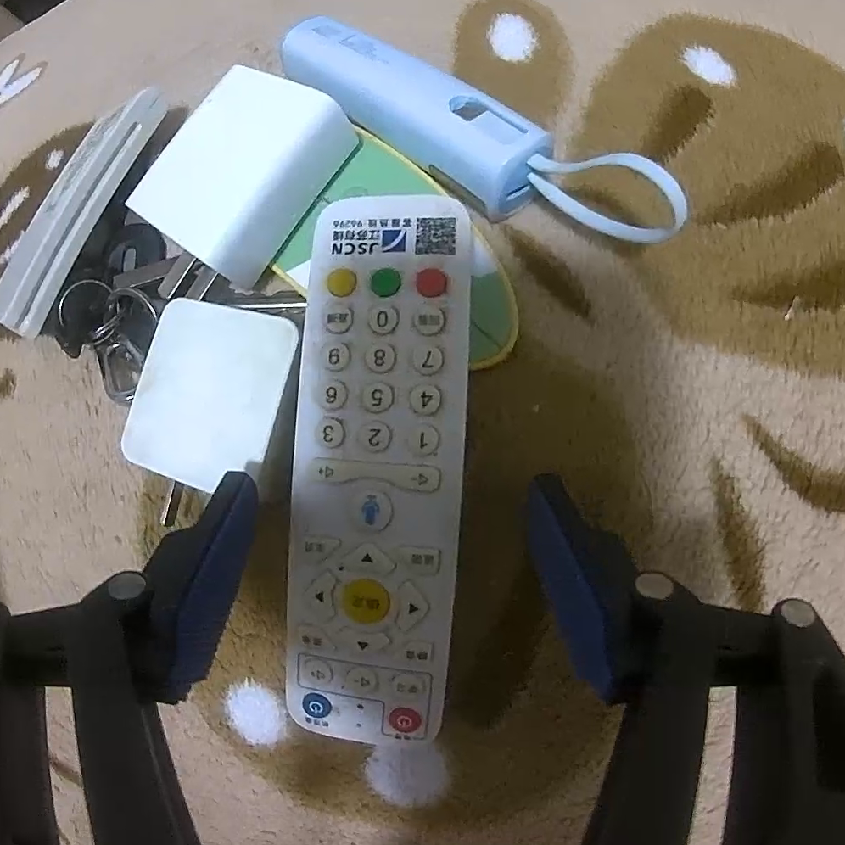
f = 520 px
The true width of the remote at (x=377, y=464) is 4.2 centimeters.
